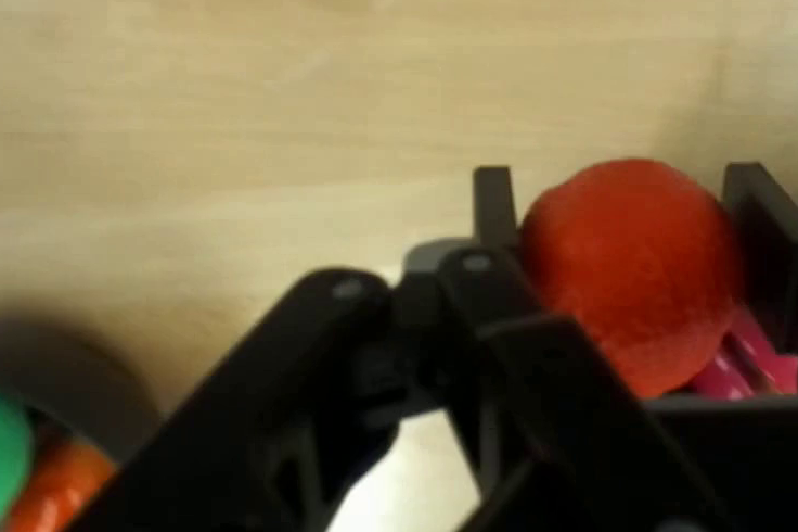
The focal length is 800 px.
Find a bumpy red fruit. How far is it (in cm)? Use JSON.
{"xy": [629, 245], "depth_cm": 13.9}
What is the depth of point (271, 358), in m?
0.101
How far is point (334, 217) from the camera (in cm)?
30.2
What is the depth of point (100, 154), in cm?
29.1
